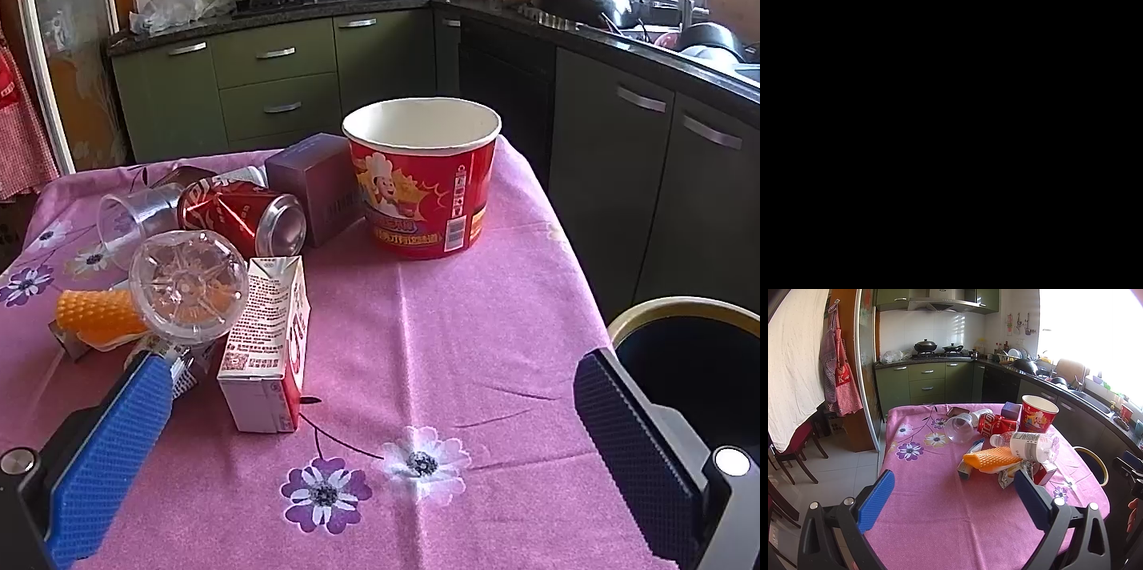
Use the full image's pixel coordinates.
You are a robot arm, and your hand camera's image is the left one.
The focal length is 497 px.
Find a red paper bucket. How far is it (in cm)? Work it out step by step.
Position in the image: (422, 182)
Edges: (356, 178), (490, 178)
Span in pixels = 490 - 356 = 134 px
Physical span ≈ 10.9 cm
Depth = focal length * physical span / span in pixels = 497 * 10.9 / 134 = 40.4 cm
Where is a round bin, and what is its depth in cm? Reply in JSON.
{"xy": [723, 381], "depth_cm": 37.4}
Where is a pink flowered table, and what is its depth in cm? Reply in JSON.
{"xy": [452, 336], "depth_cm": 33.4}
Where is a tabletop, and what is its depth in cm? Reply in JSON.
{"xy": [452, 537], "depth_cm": 20.7}
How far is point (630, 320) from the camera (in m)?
0.379
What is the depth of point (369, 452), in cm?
25.7
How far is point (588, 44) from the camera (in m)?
0.910
